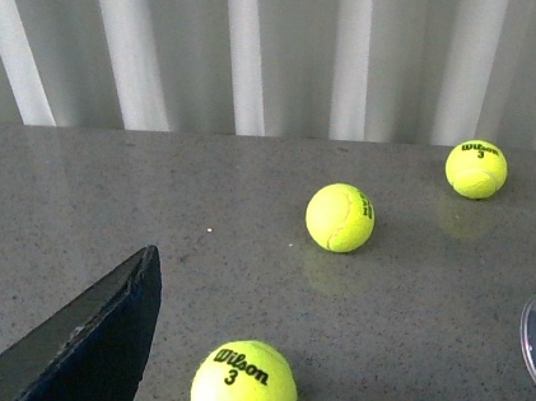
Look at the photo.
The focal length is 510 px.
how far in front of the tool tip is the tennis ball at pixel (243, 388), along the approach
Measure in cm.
The tennis ball at pixel (243, 388) lies ahead of the gripper tips, along the gripper axis, by 12.0 centimeters.
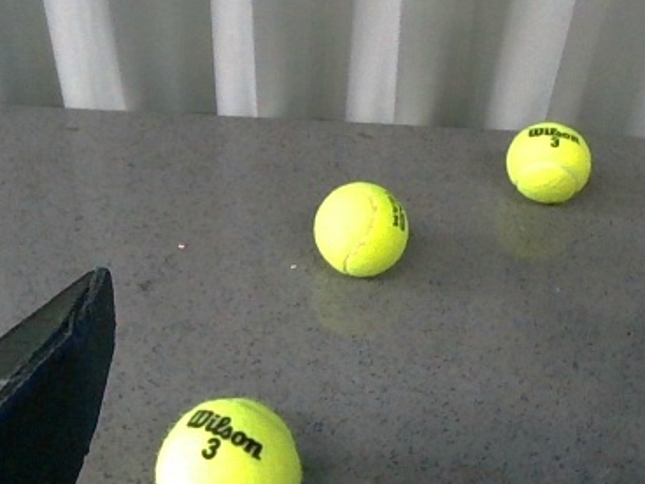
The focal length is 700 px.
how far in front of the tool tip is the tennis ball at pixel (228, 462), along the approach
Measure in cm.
The tennis ball at pixel (228, 462) lies ahead of the gripper tips, along the gripper axis, by 12.1 centimeters.
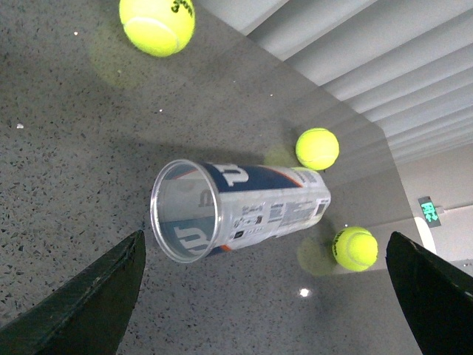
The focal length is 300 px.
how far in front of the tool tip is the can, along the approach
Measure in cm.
The can lies ahead of the gripper tips, along the gripper axis, by 8.5 centimeters.
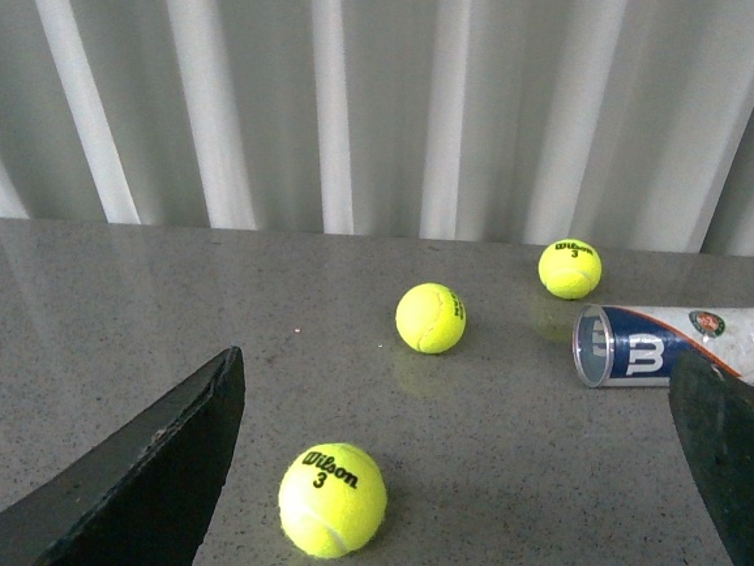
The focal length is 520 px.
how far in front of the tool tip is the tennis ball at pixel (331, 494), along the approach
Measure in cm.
The tennis ball at pixel (331, 494) lies ahead of the gripper tips, along the gripper axis, by 12.0 centimeters.
